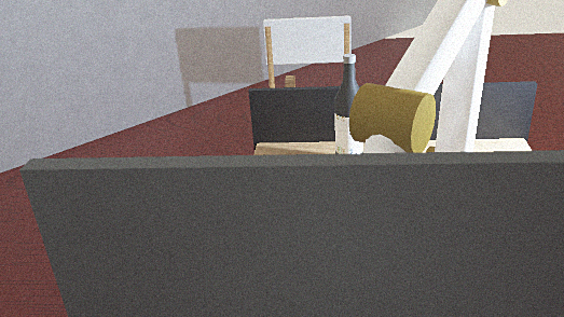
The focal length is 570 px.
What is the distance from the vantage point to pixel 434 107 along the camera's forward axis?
0.981m

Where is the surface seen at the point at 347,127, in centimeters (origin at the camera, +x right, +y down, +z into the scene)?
(17.1, -7.9, 149.8)

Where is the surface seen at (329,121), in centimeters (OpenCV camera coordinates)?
(13.9, -10.7, 167.9)

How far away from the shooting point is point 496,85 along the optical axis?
158.9 cm

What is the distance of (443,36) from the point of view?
39.97 inches

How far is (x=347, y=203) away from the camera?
0.460 metres

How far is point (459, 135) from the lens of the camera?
120.8cm

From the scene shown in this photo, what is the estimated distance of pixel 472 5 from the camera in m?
1.054

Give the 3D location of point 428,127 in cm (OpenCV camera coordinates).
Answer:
(25.1, -5.2, 98.2)

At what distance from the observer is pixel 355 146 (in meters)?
1.523

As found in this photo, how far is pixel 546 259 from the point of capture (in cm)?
46.9

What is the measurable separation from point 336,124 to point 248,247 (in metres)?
1.056

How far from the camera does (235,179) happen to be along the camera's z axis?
1.503 ft

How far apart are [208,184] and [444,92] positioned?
0.858 meters
